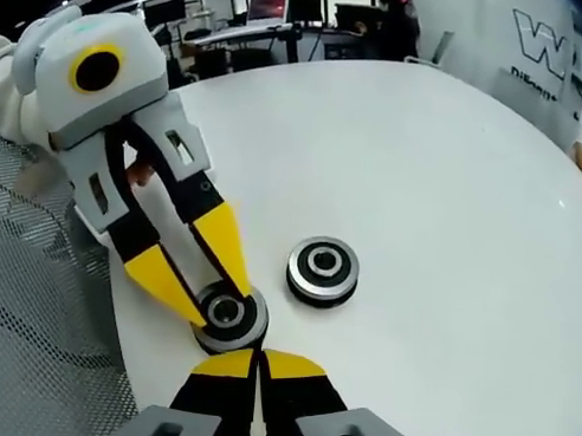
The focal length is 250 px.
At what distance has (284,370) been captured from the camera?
0.08 m

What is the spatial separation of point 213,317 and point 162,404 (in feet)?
0.20

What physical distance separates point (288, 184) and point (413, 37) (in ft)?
7.37

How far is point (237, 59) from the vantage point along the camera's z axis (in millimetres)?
1856

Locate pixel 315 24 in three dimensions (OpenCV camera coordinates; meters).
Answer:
(0.302, -1.866, 1.879)

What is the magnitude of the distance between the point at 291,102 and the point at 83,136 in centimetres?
31.8

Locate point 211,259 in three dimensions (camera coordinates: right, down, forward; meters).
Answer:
(-0.042, 0.022, 0.128)

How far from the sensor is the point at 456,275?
0.506 feet

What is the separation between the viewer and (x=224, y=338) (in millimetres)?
111

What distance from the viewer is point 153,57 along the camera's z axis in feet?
0.29

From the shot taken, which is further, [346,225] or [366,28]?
[366,28]

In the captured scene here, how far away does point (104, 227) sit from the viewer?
100 millimetres

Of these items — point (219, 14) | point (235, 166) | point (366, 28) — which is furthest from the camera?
point (219, 14)

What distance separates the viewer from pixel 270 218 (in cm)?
19.1

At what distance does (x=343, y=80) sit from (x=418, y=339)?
0.49 metres

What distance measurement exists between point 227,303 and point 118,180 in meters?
0.09

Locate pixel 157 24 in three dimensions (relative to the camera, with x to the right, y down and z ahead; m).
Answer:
(-1.423, -2.272, 1.919)

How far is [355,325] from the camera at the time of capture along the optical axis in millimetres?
134

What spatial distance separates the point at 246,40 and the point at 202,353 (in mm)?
693

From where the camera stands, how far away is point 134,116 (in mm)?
110

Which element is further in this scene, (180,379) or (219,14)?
(219,14)

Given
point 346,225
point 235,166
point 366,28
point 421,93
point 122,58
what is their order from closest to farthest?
1. point 122,58
2. point 346,225
3. point 235,166
4. point 421,93
5. point 366,28

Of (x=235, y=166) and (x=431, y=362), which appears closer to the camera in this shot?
(x=431, y=362)
